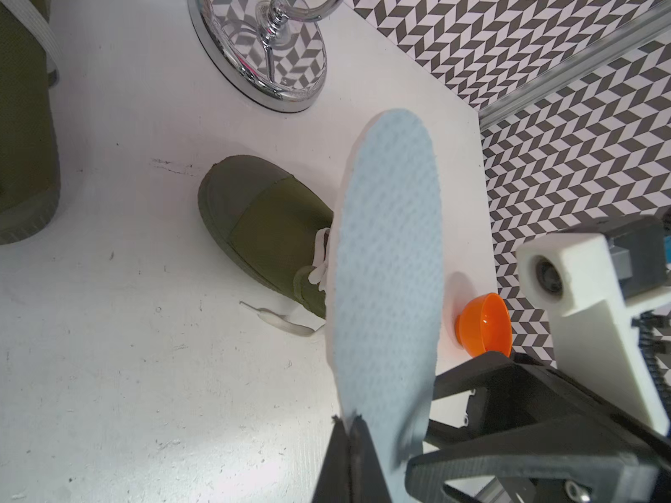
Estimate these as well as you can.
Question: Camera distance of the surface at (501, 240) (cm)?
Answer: The depth is 68.3 cm.

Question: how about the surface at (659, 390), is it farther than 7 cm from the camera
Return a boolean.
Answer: True

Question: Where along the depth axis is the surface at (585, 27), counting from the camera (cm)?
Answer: Somewhere near 55.7 cm.

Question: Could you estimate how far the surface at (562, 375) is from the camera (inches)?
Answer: Estimated at 6.0 in.

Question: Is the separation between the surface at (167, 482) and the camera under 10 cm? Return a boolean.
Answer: False

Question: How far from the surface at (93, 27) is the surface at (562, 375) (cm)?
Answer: Around 39.6 cm.

